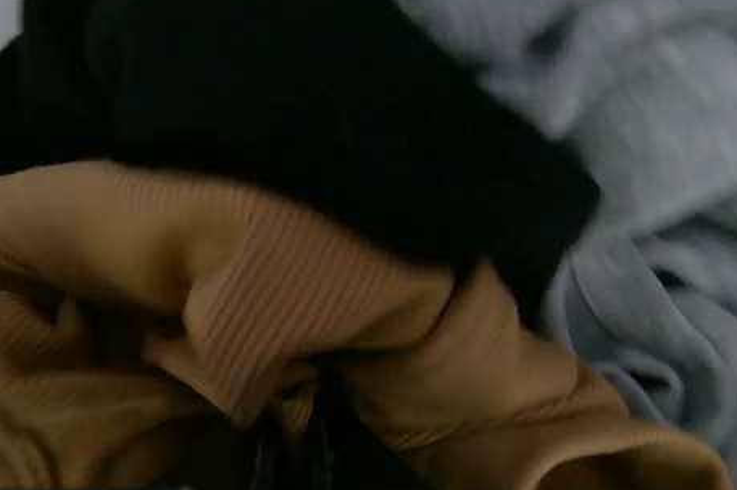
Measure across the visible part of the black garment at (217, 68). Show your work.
Physical size ≈ 11.0 cm
Endpoints: (23, 25), (560, 146)
Apparent size = √((560 - 23)² + (146 - 25)²) = 550 px
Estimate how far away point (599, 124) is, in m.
0.110
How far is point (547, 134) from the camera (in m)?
0.110
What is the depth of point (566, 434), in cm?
10.4
